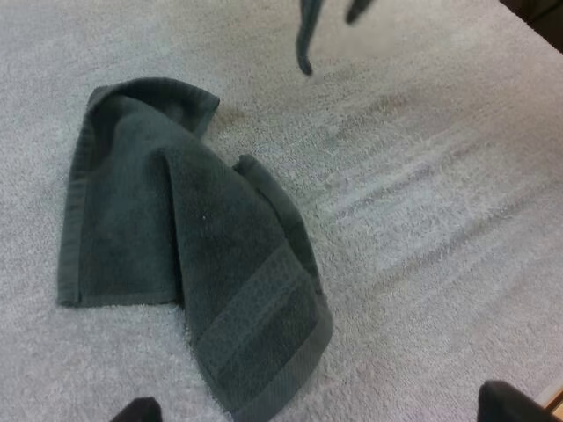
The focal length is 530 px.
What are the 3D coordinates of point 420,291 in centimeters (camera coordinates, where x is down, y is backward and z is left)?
(5.8, -43.5, -10.3)

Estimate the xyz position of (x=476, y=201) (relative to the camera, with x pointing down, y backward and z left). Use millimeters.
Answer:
(-17, -498, -169)

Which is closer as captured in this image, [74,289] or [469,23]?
[74,289]

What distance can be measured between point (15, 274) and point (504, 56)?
55.3 centimetres

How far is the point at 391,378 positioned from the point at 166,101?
0.956 ft

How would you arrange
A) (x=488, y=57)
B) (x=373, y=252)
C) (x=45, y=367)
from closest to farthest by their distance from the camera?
(x=45, y=367)
(x=373, y=252)
(x=488, y=57)

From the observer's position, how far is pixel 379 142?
0.514 metres

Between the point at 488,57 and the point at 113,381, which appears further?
the point at 488,57

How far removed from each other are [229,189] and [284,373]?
0.439ft

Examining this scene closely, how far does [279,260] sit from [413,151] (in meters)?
0.209

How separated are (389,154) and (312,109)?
86 mm

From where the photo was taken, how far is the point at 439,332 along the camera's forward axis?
0.418 meters

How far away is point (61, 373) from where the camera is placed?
351 mm

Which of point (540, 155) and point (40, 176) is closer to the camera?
point (40, 176)

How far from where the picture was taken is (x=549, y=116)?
58.4 centimetres

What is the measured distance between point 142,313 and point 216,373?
73 millimetres

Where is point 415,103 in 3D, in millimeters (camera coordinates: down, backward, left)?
(-121, -554, -126)

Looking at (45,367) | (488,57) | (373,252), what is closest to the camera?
(45,367)

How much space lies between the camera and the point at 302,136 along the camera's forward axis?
0.499 m

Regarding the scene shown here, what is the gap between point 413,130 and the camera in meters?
0.532

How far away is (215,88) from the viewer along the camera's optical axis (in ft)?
1.671

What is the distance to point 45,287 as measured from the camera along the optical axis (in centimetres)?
37.9

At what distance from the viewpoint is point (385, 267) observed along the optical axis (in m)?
0.441
